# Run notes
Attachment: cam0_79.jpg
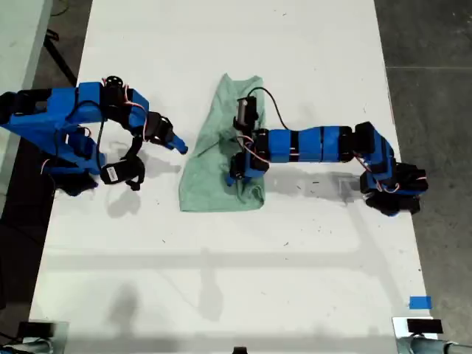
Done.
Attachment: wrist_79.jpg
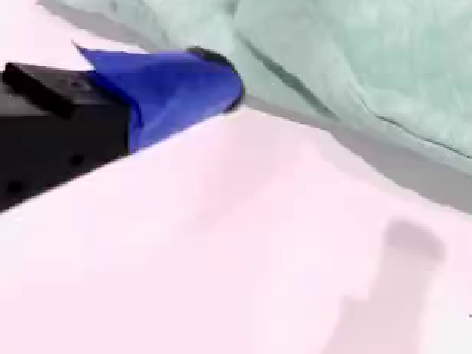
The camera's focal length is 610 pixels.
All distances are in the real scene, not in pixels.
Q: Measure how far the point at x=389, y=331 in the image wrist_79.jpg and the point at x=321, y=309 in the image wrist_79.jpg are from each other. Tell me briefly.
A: It comes to 0.020 metres.
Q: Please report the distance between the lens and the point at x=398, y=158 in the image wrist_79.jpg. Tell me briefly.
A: It's about 0.155 metres away.
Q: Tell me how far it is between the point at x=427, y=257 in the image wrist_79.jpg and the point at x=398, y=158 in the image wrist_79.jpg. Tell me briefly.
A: roughly 0.027 metres
